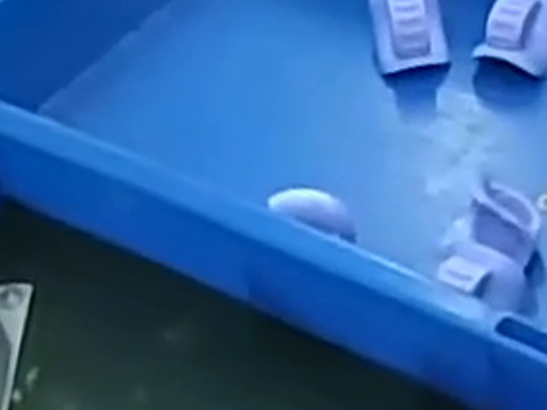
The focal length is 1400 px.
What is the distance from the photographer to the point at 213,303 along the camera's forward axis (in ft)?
1.665

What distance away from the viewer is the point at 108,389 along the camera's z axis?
0.499 metres

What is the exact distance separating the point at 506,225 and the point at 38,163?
168 millimetres

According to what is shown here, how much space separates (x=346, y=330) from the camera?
0.466m

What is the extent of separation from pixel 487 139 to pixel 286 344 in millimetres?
117

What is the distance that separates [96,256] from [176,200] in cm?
8.6

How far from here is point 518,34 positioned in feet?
1.805

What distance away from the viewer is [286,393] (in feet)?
1.573

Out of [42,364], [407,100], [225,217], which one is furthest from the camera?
[407,100]

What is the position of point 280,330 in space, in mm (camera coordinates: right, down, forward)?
(3, 44, 492)

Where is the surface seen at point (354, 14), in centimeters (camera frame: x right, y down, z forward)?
(3.6, -8.5, 62.1)

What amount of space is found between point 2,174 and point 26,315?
54 millimetres

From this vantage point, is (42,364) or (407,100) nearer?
(42,364)

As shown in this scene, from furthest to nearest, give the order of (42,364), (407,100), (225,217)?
(407,100) → (42,364) → (225,217)

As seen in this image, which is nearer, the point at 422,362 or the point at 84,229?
the point at 422,362

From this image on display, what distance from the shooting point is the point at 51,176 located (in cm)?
51.6

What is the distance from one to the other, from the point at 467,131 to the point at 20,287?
179mm

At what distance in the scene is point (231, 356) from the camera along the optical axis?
1.618ft

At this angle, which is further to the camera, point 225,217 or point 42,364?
point 42,364

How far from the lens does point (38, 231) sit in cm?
55.3

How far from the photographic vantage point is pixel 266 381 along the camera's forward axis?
484 millimetres

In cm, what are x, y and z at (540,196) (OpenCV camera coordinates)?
(9.8, -0.3, 50.9)

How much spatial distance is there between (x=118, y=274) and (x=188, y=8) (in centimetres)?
15.2
